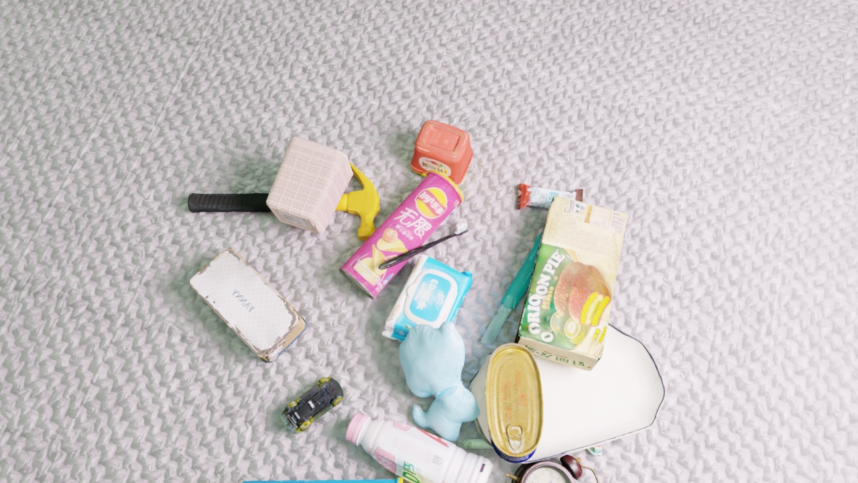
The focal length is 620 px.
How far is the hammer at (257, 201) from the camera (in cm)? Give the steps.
Edge pixels: (188, 195), (374, 225)
Physical size across the view ≈ 29.8 cm
Apparent size = √((374 − 188)² + (225 − 195)²) = 188 px
Depth = focal length × physical size ÷ apparent size = 620 × 29.8 ÷ 188 = 98.3 cm
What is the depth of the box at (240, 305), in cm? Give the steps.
Edge pixels: (207, 263), (289, 345)
Physical size across the view ≈ 17.1 cm
Apparent size = √((289 − 207)² + (345 − 263)²) = 116 px
Depth = focal length × physical size ÷ apparent size = 620 × 17.1 ÷ 116 = 91.4 cm
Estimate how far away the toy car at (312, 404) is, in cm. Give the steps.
Edge pixels: (286, 425), (339, 384)
Physical size across the view ≈ 9.5 cm
Apparent size = √((339 − 286)² + (425 − 384)²) = 67 px
Depth = focal length × physical size ÷ apparent size = 620 × 9.5 ÷ 67 = 87.9 cm
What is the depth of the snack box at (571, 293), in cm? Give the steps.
Edge pixels: (595, 205), (555, 361)
Physical size across the view ≈ 23.2 cm
Apparent size = √((595 − 555)² + (361 − 205)²) = 161 px
Depth = focal length × physical size ÷ apparent size = 620 × 23.2 ÷ 161 = 89.3 cm
